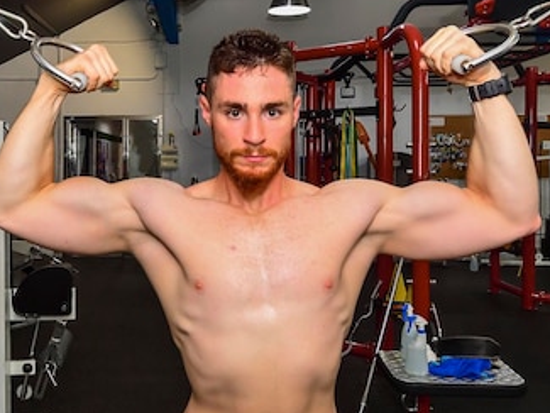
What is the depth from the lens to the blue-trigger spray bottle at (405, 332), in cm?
230.9
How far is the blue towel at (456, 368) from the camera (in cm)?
221.7
